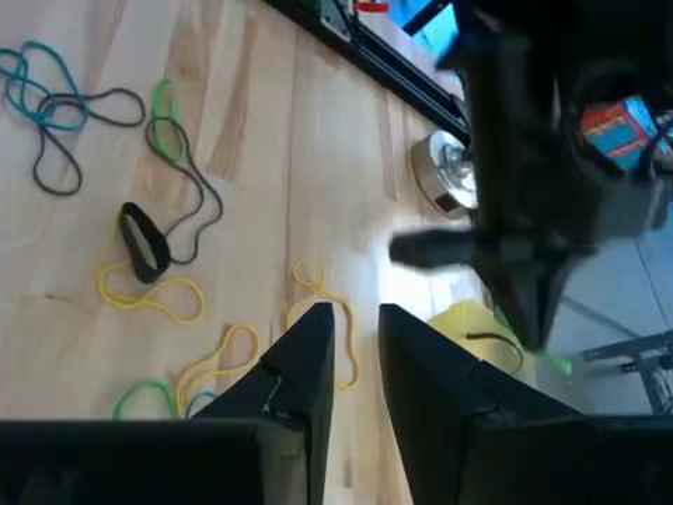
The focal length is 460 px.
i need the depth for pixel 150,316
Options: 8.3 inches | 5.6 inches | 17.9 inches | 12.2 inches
12.2 inches
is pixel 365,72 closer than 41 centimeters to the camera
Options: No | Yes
No
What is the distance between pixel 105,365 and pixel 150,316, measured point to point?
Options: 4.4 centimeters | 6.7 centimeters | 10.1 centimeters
4.4 centimeters
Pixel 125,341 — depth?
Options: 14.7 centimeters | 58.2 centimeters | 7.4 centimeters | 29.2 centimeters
29.2 centimeters
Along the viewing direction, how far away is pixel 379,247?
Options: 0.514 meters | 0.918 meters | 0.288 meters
0.514 meters
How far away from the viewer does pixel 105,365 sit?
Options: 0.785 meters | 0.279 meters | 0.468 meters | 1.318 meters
0.279 meters
